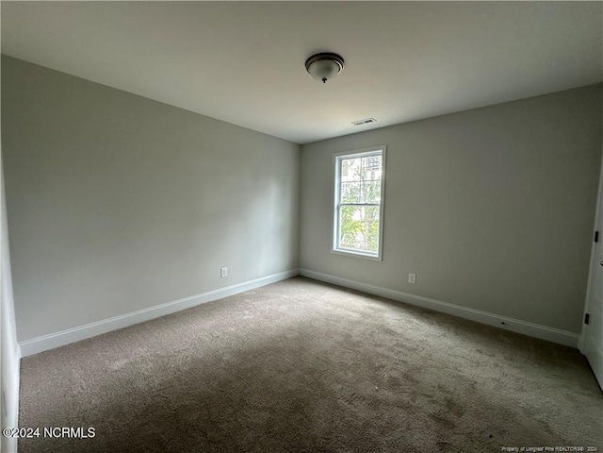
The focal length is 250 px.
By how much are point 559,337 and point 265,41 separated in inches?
149

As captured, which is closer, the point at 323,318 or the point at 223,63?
the point at 223,63

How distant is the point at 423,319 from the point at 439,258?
0.81m

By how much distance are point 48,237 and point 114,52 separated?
168cm

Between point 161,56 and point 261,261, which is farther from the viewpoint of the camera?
point 261,261

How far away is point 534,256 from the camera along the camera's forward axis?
8.51ft

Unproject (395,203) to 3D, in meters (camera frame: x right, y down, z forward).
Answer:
(1.35, -0.33, 3.58)

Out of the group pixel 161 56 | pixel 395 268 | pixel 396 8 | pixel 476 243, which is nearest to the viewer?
pixel 396 8

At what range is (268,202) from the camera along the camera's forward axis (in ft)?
13.8

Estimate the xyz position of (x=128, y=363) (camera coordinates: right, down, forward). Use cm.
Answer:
(-144, 114, 207)

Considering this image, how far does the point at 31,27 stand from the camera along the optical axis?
5.48 ft

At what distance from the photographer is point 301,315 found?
10.0 feet

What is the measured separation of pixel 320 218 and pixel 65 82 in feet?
11.5

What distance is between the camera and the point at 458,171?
9.94 ft

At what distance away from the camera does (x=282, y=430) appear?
4.86 ft

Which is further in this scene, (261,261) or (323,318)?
(261,261)

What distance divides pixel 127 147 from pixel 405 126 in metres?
3.41

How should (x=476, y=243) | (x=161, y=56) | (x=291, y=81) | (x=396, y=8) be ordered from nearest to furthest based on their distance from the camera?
(x=396, y=8)
(x=161, y=56)
(x=291, y=81)
(x=476, y=243)

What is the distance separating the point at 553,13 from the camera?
58.5 inches

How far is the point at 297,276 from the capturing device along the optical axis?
475 cm

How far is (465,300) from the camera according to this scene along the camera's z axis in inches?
119

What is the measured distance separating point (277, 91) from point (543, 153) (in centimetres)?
276

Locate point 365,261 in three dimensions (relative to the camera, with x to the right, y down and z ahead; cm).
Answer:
(100, 56, 393)
